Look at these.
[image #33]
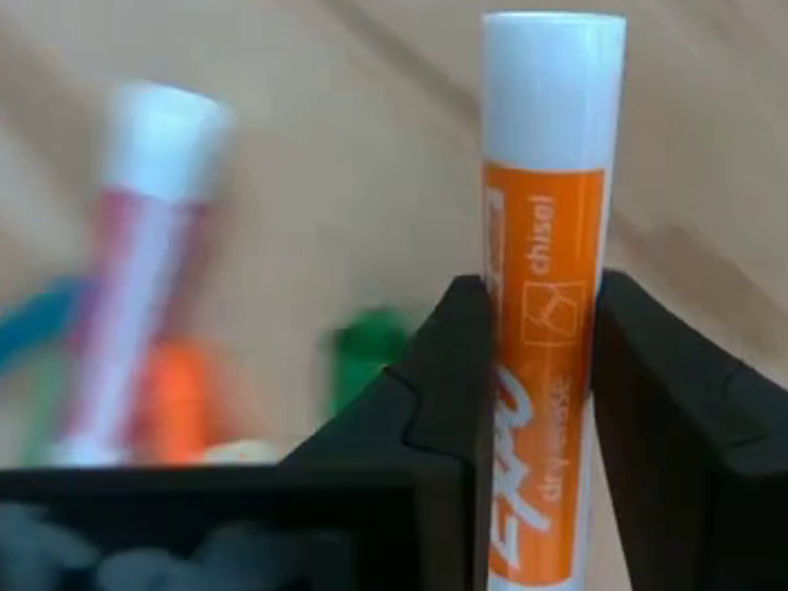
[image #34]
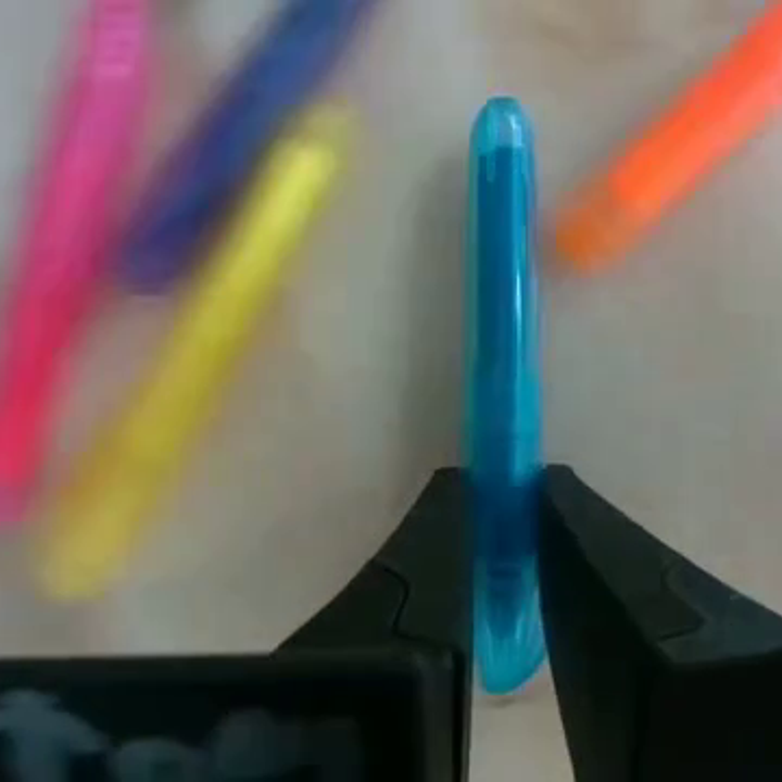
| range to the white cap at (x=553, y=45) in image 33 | 3.5 inches |
